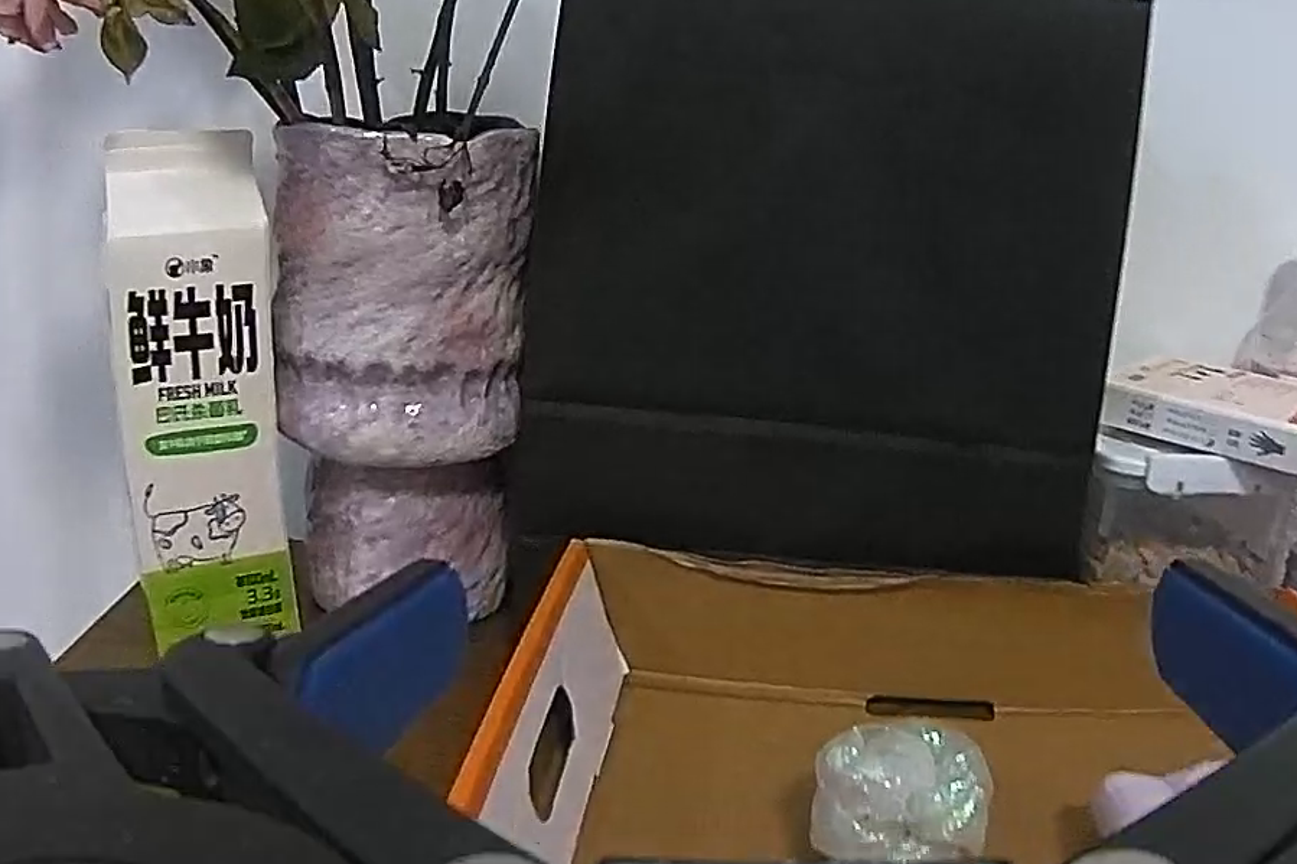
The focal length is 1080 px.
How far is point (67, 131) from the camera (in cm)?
52.6
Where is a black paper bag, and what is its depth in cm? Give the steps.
Position in the image: (833, 267)
Opposite edges: (532, 236), (1117, 299)
Size in pixels = √((1117 − 532)² + (299 − 236)²) = 588 px
Real size ≈ 25.1 cm
Depth = focal length × real size ÷ size in pixels = 1080 × 25.1 ÷ 588 = 46.1 cm
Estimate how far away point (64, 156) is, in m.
0.529
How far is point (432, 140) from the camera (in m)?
0.420
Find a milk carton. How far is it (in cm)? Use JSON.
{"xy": [194, 382], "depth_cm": 39.8}
